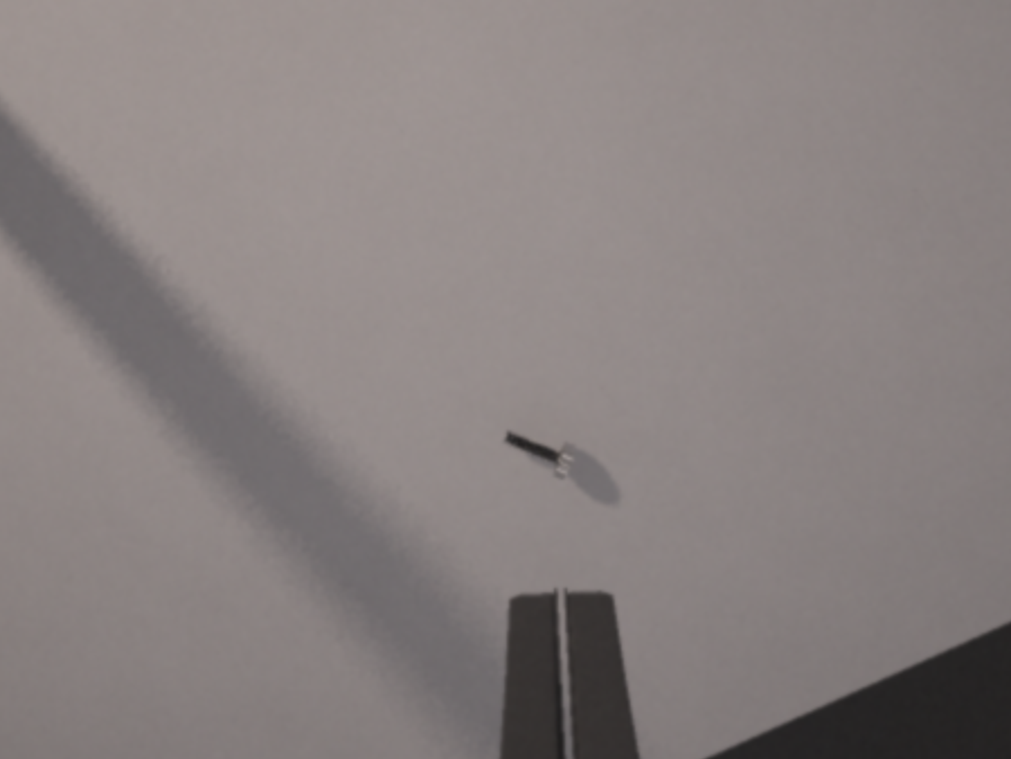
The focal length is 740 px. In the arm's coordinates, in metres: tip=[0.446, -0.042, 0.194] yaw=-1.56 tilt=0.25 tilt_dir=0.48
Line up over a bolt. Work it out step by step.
Bolt: at (543, 453)
Where the gripper would land: (603, 231)
Offset right in the picture ~ -0.034 m
Offset up in the picture ~ -0.117 m
Picture right, in the arm's axes = (cos(yaw), sin(yaw)) = (cos(-1.56), sin(-1.56)) = (0.011, -1.000)
Picture up, in the arm's axes = (-sin(yaw), cos(yaw)) = (1.000, 0.011)
Move = offset right * picture right + offset up * picture up = -0.034 * (0.011, -1.000) + (-0.117) * (1.000, 0.011) = (-0.117, 0.033) m
Goal = tip + move = (0.446, -0.042) + (-0.117, 0.033) = (0.329, -0.009) m
Distance to move = sqrt((-0.117)**2 + 0.033**2) = 0.122 m
Lined up to begin with (within 0.02 m)? 0.122 >= 0.02, so no
